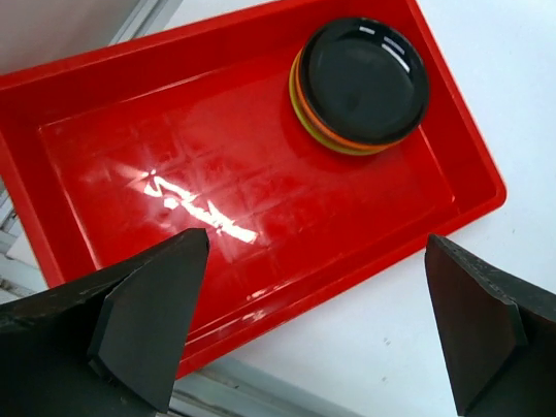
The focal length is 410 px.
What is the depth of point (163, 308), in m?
0.113
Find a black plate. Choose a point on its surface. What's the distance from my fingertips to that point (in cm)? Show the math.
Where the fingertips would meet: at (313, 240), depth ≈ 14.9 cm
Black plate: at (359, 86), depth ≈ 43.8 cm
Ahead = object depth - fingertip depth = 43.8 - 14.9 = 28.9 cm
Right of the fingertips ≈ 3.8 cm
Down from the fingertips ≈ -13.4 cm
Distance = √(ahead² + right² + down²) = √(28.9² + 3.8² + (-13.4)²) = 32.1 cm
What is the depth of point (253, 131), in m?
0.451
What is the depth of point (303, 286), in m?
0.427
